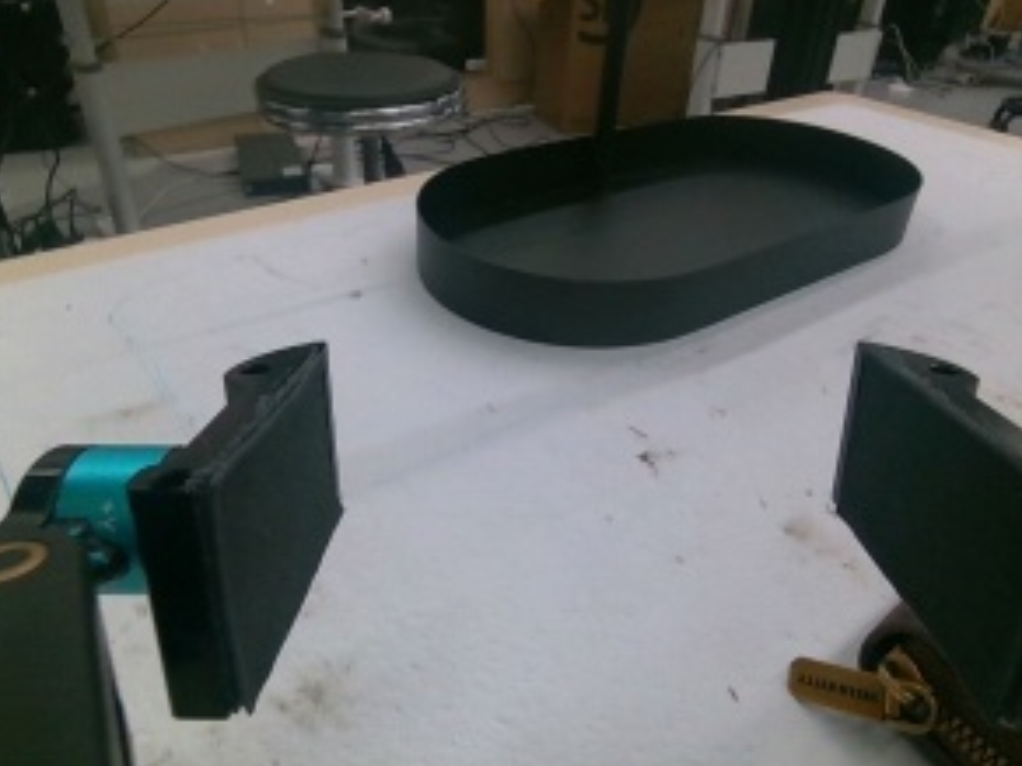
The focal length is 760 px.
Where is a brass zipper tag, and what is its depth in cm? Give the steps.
Position in the image: (883, 697)
Edges: (797, 659), (934, 700)
Size in pixels = sqrt((934 - 797)^2 + (700 - 659)^2) = 143 px
Physical size: about 2.9 cm
Distance = focal length * physical size / size in pixels = 760 * 2.9 / 143 = 15.4 cm
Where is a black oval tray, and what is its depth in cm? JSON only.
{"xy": [579, 257], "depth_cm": 37.3}
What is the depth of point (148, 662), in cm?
17.5
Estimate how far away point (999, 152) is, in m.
0.576
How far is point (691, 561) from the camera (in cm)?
21.0
